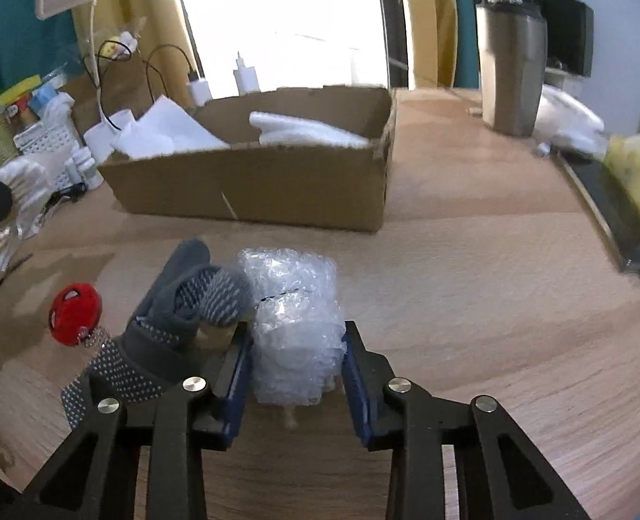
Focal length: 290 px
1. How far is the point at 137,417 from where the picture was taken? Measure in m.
0.06m.
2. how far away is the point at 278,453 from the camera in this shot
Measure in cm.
11cm.
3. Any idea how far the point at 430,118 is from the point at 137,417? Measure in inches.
16in.
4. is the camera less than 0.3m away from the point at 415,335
Yes.
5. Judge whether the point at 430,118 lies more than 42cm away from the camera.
No.
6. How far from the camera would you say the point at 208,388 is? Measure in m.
0.07m.
